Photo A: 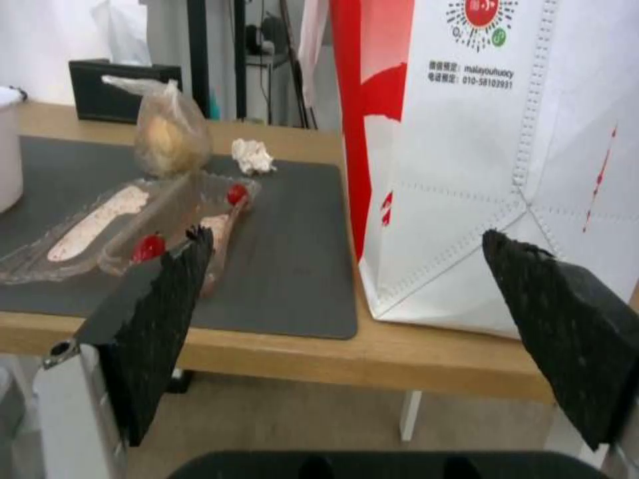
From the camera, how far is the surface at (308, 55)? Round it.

32 cm.

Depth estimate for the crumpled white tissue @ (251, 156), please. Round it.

56 cm.

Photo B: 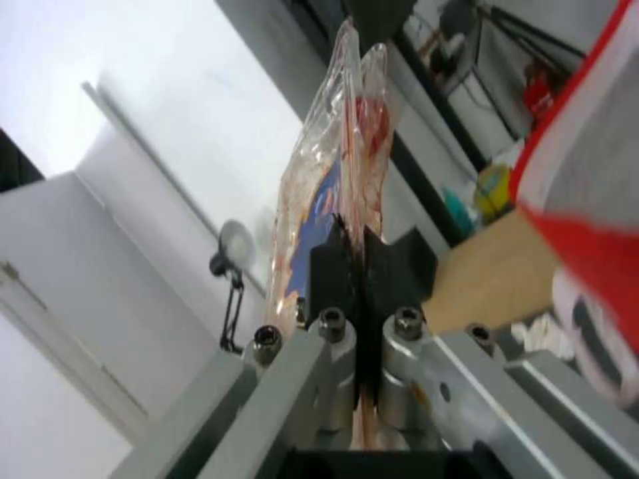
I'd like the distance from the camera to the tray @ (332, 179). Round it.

16 cm.

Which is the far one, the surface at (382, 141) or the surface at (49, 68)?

The surface at (49, 68).

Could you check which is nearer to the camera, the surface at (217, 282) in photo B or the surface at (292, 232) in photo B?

The surface at (292, 232) in photo B.

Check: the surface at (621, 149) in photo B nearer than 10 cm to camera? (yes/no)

No.

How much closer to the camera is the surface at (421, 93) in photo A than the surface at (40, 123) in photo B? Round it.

108 cm.

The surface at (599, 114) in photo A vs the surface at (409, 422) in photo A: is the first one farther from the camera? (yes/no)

No.

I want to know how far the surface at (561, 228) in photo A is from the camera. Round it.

24 cm.

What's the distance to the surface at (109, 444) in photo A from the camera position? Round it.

6 cm.

